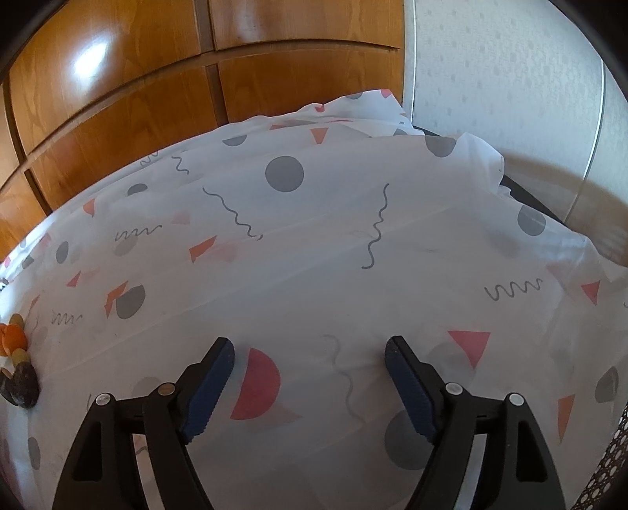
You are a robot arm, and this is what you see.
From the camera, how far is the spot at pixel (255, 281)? 14.9 cm
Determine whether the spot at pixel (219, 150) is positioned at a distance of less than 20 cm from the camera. No
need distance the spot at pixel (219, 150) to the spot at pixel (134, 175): 12.0 cm
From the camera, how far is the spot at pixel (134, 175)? 23.0 cm
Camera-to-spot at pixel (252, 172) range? 18.6 cm
